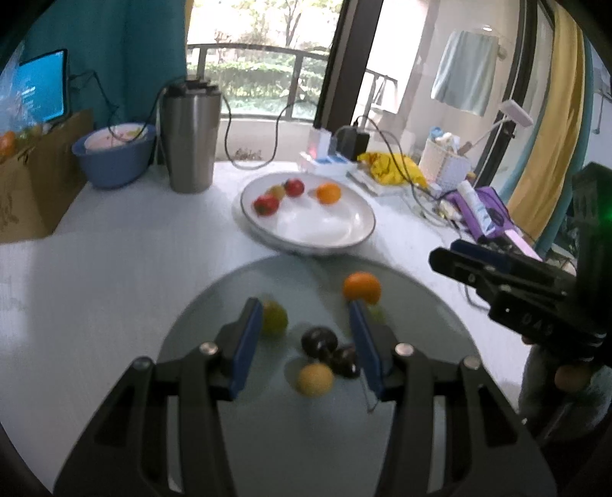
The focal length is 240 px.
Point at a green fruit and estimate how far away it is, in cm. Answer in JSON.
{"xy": [274, 316], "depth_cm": 17.2}
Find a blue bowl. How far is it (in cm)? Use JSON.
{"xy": [115, 157], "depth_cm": 23.6}
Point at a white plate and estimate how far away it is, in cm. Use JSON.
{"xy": [337, 233], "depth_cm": 30.0}
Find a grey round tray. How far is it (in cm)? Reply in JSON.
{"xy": [314, 421], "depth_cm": 13.5}
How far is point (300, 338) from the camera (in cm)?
18.6
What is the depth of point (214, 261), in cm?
23.3
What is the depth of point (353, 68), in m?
0.40
